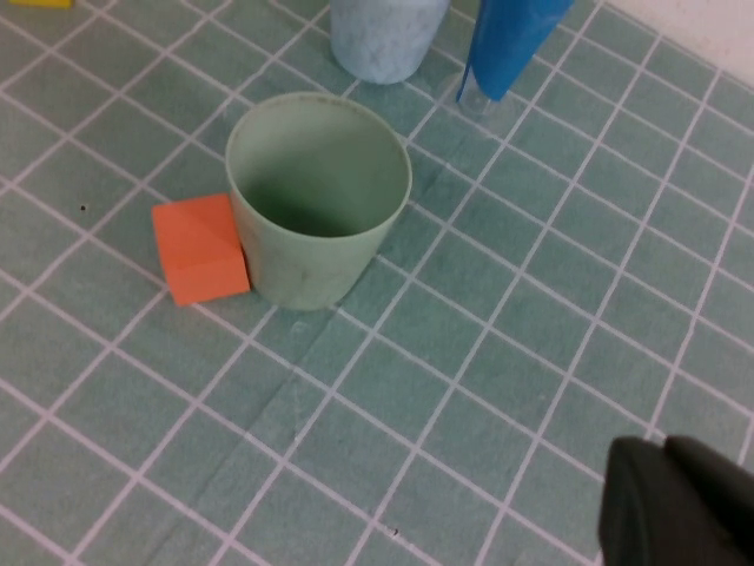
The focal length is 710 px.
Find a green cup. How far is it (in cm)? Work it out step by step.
Location: (318, 165)
Endpoints: (298, 94), (347, 292)
Size in the image = √((347 - 298)² + (292 - 94)²) = 204 px
True size ≈ 9.7 cm
Distance from the camera = focal length · true size / size in the image = 710 · 9.7 / 204 = 33.8 cm
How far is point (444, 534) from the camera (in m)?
0.33
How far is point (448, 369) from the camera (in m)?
0.37
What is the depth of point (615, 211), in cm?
44.3
